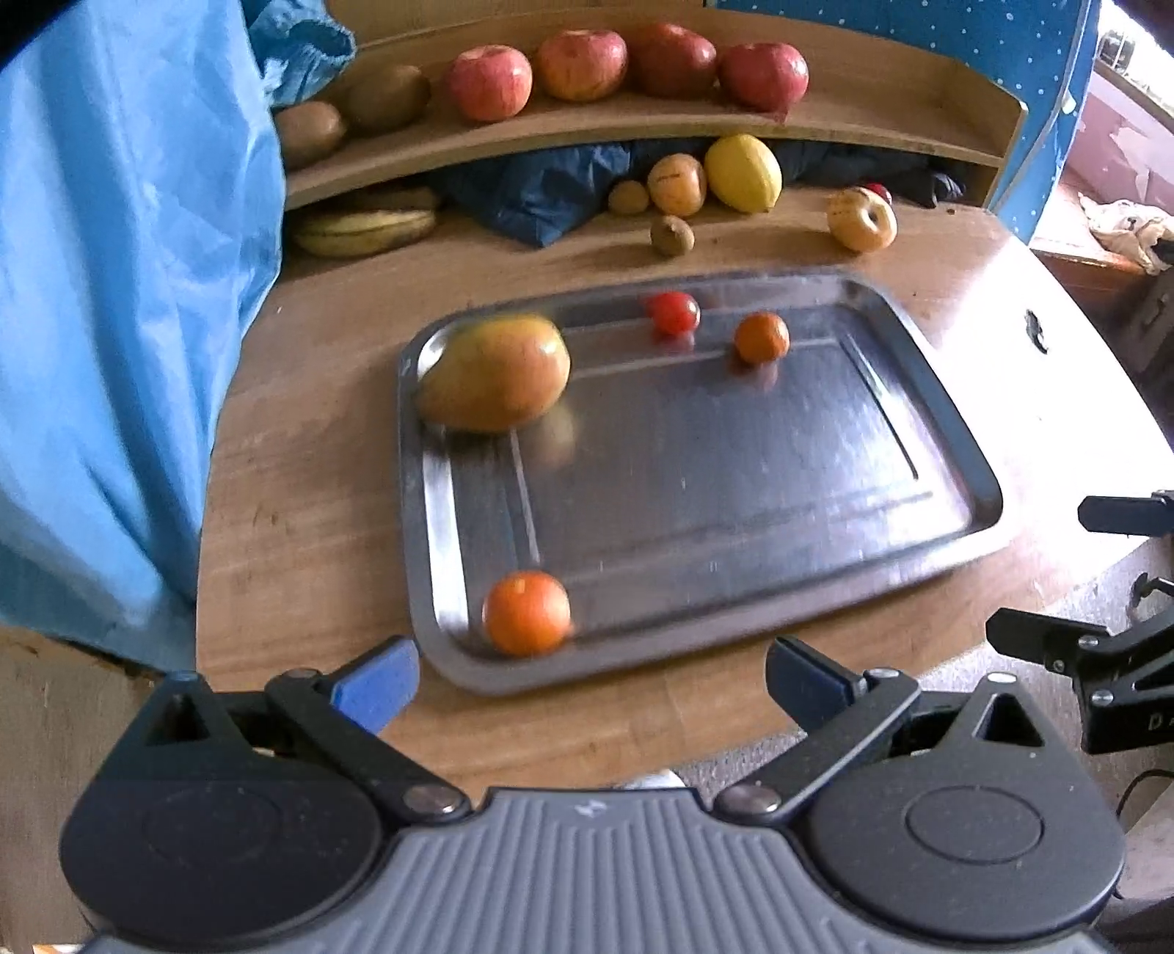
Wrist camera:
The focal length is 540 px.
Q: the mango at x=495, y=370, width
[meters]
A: approx. 0.064 meters
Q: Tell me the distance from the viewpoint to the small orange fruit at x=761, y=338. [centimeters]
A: approx. 26.6 centimeters
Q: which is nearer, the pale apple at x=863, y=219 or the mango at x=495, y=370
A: the mango
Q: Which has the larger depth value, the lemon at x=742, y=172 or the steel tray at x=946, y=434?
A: the lemon
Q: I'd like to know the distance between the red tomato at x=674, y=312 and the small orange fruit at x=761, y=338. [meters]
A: approx. 0.049 meters
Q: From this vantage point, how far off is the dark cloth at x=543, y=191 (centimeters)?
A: approx. 32.6 centimeters
